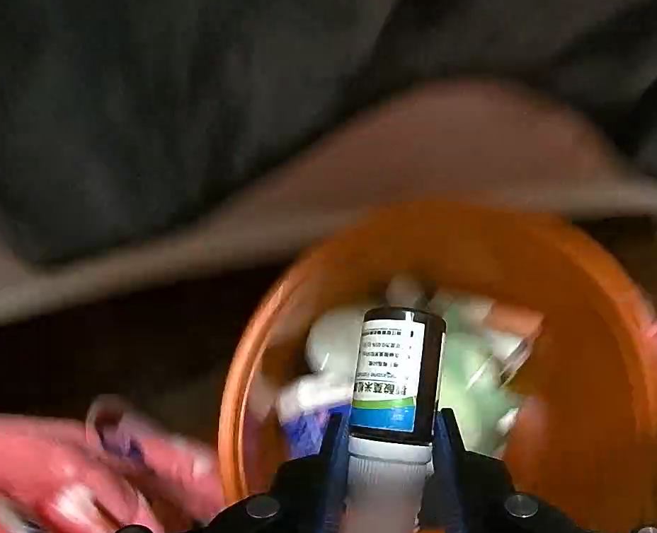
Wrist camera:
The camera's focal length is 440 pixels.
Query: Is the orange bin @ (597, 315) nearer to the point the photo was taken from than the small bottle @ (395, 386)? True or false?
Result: False.
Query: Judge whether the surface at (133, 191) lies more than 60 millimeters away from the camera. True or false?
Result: True.
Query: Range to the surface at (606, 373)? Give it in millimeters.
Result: Approximately 222 millimeters.
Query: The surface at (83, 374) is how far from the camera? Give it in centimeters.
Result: The depth is 43.9 centimeters.
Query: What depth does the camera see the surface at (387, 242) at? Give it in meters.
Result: About 0.234 meters from the camera.
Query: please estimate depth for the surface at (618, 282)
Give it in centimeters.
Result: It's 20.1 centimeters away.
